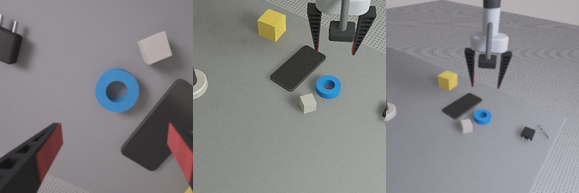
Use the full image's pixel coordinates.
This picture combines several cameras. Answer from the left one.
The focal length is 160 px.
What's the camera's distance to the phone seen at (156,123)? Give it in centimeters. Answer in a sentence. In camera coordinates, the phone seen at (156,123) has a depth of 24.5 cm.
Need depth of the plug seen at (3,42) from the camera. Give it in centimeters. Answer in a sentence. From the viewpoint of this photo, the plug seen at (3,42) is 22.6 cm away.
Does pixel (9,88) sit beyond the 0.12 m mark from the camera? Yep
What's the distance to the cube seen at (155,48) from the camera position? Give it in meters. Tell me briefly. The depth of the cube seen at (155,48) is 0.193 m.
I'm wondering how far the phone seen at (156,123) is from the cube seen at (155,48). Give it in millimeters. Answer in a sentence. The Euclidean distance from the cube seen at (155,48) to the phone seen at (156,123) measures 117 mm.
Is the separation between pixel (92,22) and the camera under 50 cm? Yep
